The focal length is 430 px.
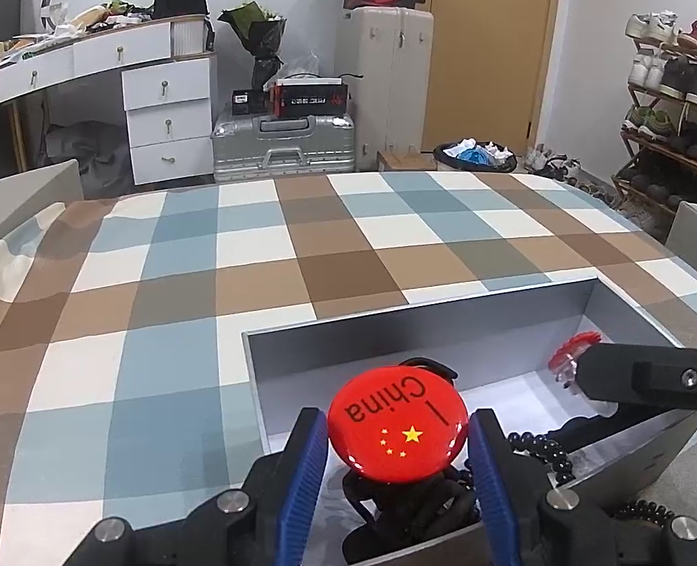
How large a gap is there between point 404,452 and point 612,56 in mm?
2289

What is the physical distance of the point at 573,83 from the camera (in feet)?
6.247

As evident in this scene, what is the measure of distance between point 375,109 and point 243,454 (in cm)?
151.4

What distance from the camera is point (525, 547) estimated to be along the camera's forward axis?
0.202ft

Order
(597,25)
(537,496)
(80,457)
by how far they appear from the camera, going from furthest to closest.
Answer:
(597,25), (80,457), (537,496)

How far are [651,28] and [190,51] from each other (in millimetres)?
1705

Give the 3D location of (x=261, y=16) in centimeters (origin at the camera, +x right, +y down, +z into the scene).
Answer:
(-37.7, -107.7, 145.4)

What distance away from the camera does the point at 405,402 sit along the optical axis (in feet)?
0.403

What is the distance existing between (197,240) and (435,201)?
9.78 inches

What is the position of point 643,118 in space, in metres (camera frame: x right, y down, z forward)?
(1.101, -0.665, 1.255)

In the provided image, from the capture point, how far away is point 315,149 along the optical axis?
4.470ft

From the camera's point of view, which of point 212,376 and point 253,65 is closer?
point 212,376

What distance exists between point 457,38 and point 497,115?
19.68 inches

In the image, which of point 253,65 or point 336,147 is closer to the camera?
point 336,147

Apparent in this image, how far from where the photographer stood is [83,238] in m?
0.361

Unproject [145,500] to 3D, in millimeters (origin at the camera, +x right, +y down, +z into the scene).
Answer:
(-94, 93, 156)

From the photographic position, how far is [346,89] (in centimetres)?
130.1

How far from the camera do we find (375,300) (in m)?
0.289

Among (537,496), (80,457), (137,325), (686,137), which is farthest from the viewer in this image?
(686,137)

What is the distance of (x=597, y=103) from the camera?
176.4 cm

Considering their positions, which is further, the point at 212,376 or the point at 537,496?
the point at 212,376

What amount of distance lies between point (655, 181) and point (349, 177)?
4.717 feet

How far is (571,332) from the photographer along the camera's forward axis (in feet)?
0.709
